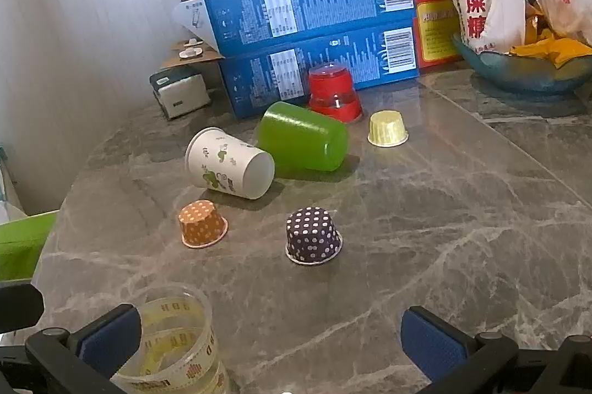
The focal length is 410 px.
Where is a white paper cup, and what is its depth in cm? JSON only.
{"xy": [222, 164], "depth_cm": 42.5}
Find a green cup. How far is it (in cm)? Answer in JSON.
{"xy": [305, 138], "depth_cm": 42.8}
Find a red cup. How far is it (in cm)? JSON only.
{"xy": [332, 97], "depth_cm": 52.2}
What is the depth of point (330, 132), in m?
0.420
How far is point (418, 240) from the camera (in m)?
0.335
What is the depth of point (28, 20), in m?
0.697
